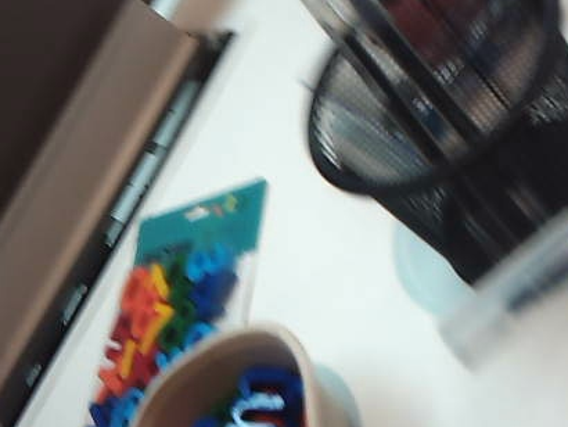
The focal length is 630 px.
which nearer the letter pack @ (173, 304) or the tray @ (166, 401):
the tray
pixel (233, 380) camera range:
294 millimeters
depth reading for pixel (335, 271):
321 millimeters
pixel (335, 379) observed depth:
291 millimeters
pixel (273, 107) depth (from camera):
426 millimeters
viewer distance to pixel (11, 143):
537 millimeters
depth to pixel (270, 273):
354 millimeters
